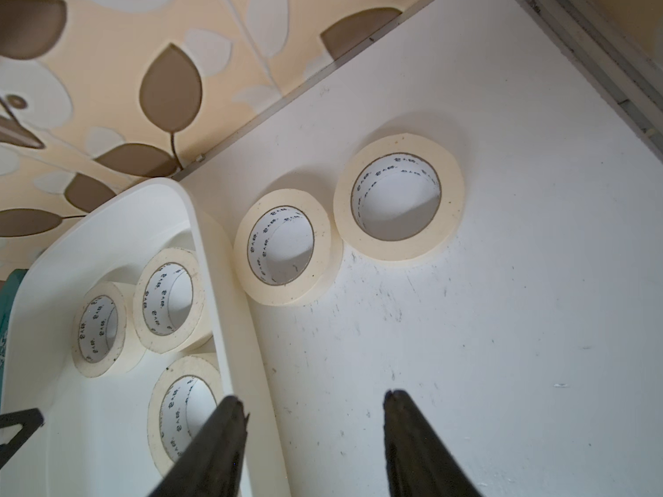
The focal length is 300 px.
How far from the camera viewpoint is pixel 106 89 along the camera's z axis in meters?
0.307

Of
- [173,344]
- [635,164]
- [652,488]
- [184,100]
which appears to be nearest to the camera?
[652,488]

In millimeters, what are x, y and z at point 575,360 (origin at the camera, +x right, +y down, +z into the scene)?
(184, 79, 245)

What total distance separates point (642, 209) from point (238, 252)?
0.350 metres

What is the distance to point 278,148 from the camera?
0.375m

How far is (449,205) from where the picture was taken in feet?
0.849

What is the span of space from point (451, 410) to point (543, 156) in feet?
0.729

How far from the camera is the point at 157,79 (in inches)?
12.58

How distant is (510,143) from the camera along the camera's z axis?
0.292m

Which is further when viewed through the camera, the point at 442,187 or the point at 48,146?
the point at 48,146

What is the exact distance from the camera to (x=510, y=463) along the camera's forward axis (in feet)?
0.797

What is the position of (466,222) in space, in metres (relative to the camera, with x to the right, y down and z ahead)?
(0.124, -0.023, 0.288)

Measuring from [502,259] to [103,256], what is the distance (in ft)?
1.537

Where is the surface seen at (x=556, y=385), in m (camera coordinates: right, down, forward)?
(0.171, 0.098, 0.245)

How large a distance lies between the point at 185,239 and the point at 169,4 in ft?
0.778

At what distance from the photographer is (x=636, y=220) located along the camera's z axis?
0.252 metres

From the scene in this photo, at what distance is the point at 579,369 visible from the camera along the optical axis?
0.243 metres

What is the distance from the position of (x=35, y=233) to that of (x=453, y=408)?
2.076 ft

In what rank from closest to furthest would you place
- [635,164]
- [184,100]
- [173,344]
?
[635,164] < [173,344] < [184,100]

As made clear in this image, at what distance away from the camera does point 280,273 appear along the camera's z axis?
337mm

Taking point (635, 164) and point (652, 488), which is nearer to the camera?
point (652, 488)

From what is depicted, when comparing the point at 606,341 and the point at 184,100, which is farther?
the point at 184,100

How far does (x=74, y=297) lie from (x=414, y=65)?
53.1 centimetres
